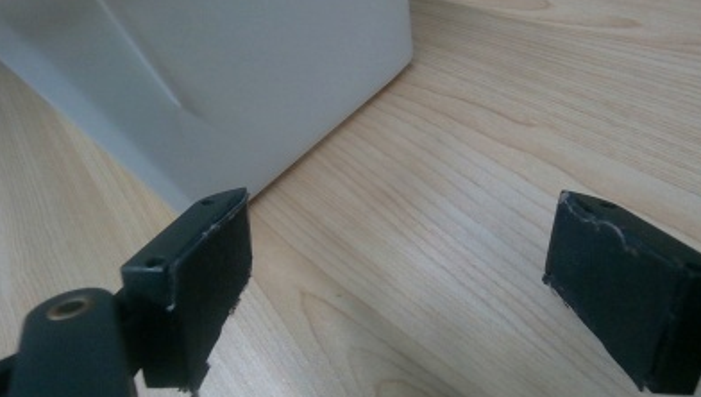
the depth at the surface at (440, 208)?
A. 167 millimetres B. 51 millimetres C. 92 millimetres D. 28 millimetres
A
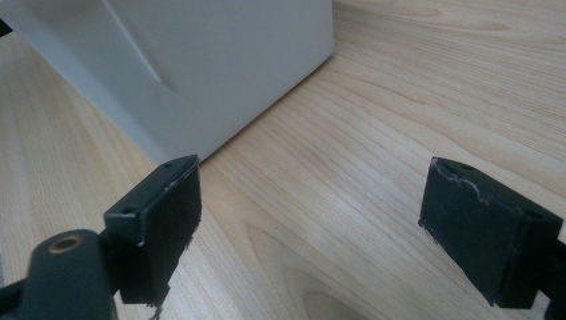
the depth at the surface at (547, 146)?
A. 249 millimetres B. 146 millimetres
B
